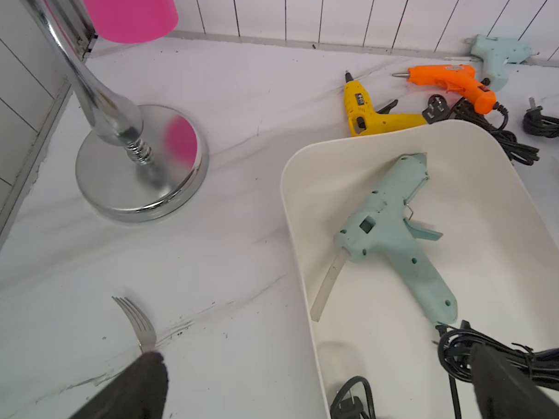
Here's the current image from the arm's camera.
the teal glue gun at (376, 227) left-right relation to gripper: right
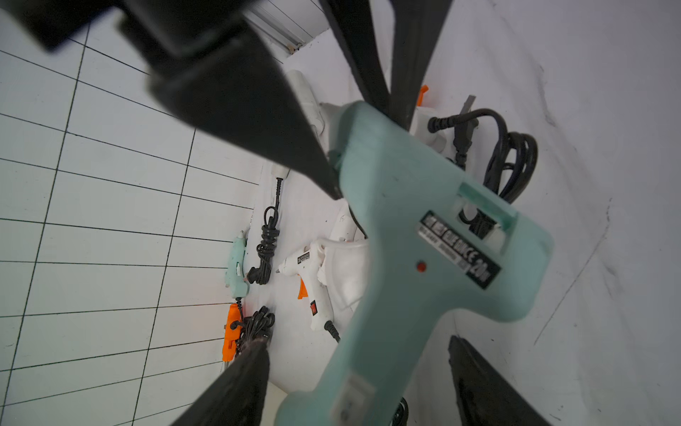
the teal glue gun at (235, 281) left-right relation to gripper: left
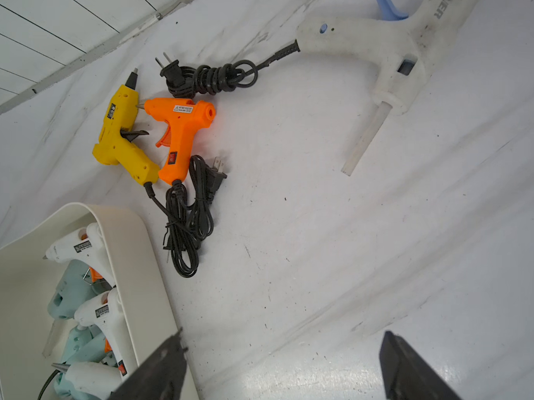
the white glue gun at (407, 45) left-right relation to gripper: right
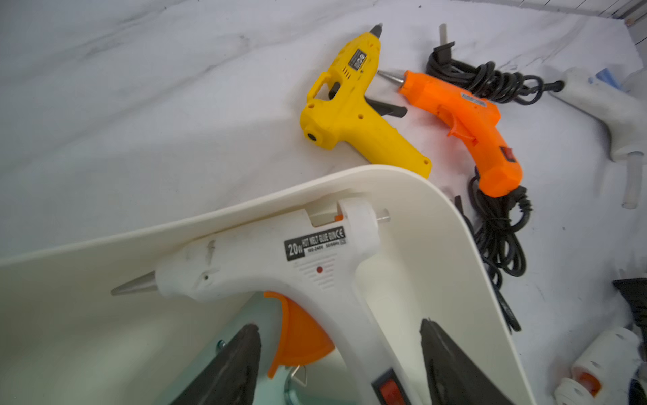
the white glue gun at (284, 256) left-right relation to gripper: left
